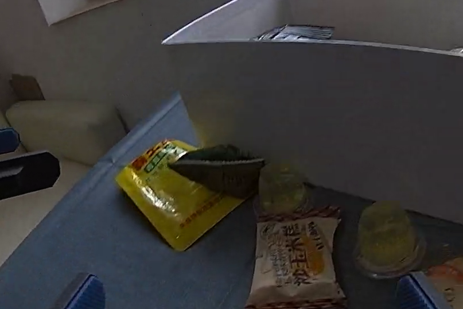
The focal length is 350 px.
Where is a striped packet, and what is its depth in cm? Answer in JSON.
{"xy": [295, 265], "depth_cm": 19.9}
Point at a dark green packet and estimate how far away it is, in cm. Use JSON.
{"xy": [221, 169], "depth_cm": 25.5}
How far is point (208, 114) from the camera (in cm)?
29.1
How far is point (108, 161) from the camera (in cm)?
38.4
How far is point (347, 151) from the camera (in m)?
0.228
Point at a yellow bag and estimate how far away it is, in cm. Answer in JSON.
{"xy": [174, 194], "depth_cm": 28.8}
